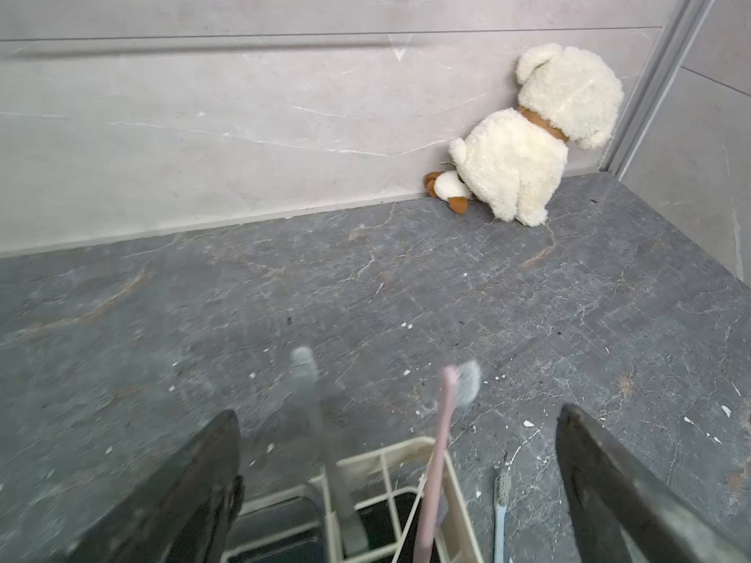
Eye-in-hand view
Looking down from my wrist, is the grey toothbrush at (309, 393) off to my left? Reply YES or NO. YES
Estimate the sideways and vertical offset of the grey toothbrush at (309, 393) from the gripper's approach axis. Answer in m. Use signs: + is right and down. [-0.087, 0.200]
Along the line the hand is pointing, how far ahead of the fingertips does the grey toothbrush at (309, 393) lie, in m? 0.179
